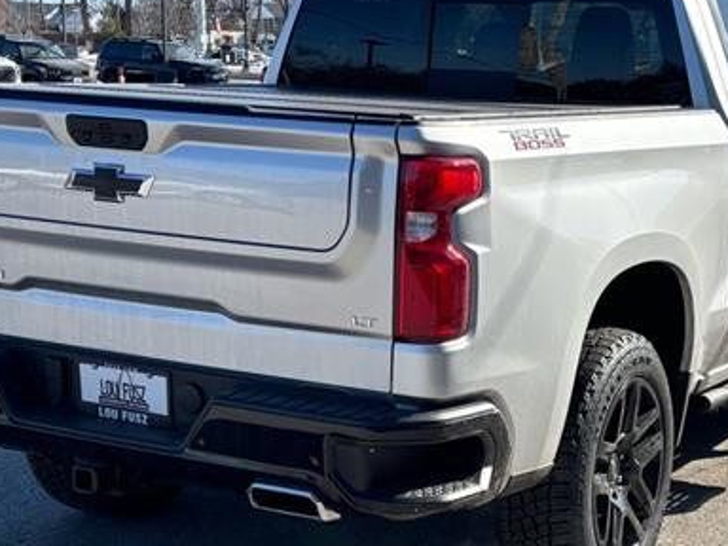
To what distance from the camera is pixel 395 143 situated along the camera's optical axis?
3.43 metres

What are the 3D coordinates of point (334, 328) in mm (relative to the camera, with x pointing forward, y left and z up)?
(3579, 75, -143)

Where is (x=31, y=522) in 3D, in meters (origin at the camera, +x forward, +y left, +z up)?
(5.36, 1.27, -0.95)

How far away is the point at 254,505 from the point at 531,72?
2355 millimetres

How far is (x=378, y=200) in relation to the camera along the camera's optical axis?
3.47 metres

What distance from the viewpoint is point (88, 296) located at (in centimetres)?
400

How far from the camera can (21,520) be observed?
5.38 metres

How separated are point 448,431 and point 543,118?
950mm

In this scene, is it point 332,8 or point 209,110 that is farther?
point 332,8

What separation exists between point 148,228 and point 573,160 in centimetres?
119

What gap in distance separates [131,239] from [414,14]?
2.21 metres

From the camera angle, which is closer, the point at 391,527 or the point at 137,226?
the point at 137,226

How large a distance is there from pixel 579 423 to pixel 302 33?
2.61m

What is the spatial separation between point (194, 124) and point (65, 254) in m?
0.61

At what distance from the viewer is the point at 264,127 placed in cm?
360

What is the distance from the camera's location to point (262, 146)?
11.8ft

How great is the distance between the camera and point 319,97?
515cm

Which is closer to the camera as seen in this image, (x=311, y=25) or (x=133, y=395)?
(x=133, y=395)

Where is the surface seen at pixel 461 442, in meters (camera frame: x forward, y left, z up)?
(3.60, -0.25, -0.44)

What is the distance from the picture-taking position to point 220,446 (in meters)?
3.73

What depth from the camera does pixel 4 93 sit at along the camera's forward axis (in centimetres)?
413
